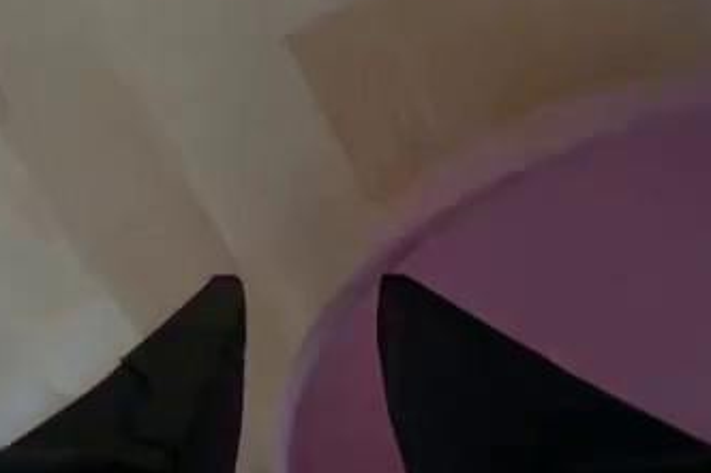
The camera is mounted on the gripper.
[INFO] L/R of the pink bowl at <639, 330> w.r.t. gripper: right
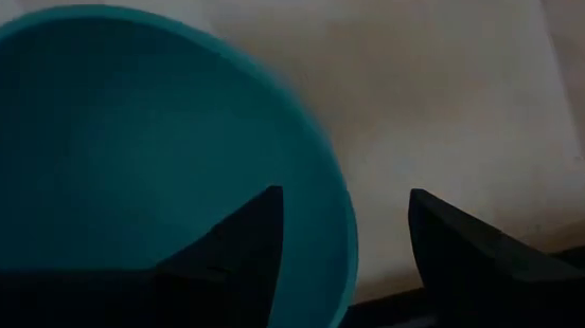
[INFO] L/R of the teal bowl at <128, 155> w.r.t. gripper: left
